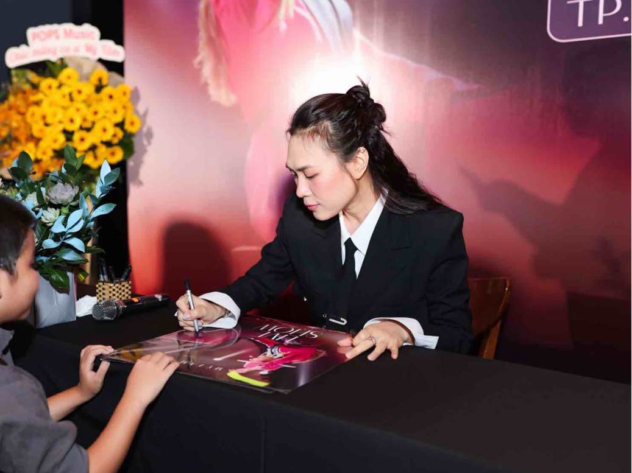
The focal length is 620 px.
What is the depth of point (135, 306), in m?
1.706
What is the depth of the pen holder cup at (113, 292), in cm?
186.9
